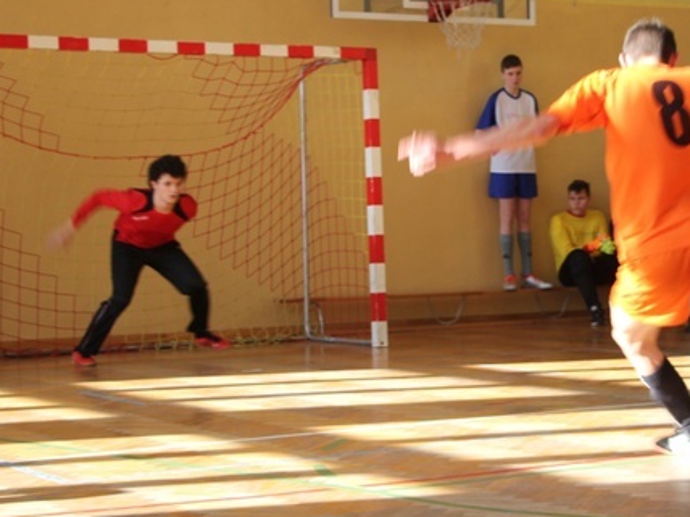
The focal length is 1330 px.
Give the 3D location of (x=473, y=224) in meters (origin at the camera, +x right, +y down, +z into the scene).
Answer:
(1.24, -0.33, 12.81)

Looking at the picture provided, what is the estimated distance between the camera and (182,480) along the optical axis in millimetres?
5364

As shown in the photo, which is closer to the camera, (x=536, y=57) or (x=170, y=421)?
(x=170, y=421)

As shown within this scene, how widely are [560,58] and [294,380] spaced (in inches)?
229

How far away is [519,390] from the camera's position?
7762 mm

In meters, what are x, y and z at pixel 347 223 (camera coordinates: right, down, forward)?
(0.02, -0.33, 12.33)

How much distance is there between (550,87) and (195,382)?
5824 millimetres

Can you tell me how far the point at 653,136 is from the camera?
4.88m

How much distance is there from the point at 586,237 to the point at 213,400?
5681mm

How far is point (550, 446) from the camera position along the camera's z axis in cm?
584

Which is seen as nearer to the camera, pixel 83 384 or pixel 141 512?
pixel 141 512

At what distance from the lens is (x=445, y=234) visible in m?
12.7

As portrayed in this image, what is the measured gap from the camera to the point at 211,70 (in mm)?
11866

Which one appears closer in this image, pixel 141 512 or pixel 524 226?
pixel 141 512

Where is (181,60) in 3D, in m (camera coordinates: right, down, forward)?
(-1.43, -1.74, 11.77)

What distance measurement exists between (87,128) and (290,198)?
1.89 meters

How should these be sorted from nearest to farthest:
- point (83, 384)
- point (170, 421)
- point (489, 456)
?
point (489, 456) → point (170, 421) → point (83, 384)

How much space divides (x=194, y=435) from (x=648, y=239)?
102 inches

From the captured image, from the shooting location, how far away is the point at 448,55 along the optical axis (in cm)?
1264

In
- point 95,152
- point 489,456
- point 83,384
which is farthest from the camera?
point 95,152

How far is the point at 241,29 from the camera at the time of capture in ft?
39.1

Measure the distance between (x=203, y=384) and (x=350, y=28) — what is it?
15.8ft

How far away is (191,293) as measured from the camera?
9.21m
